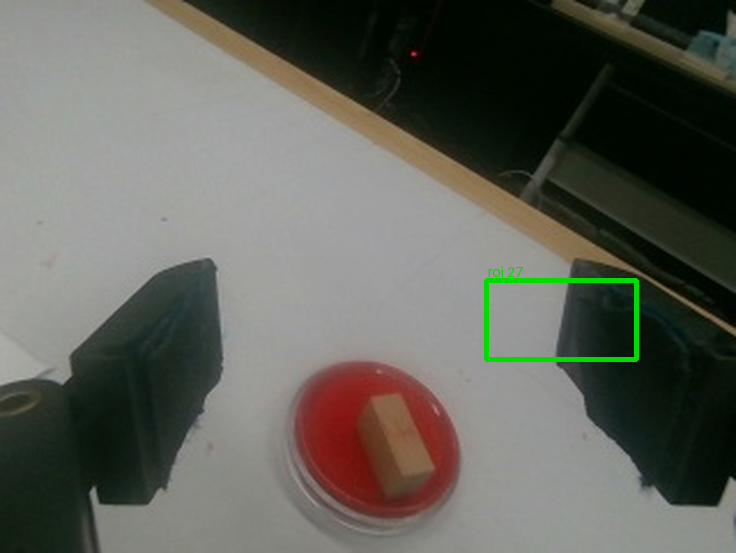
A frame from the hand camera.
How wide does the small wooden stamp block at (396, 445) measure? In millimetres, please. 23
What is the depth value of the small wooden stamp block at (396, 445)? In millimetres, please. 193
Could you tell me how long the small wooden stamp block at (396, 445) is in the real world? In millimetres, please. 40
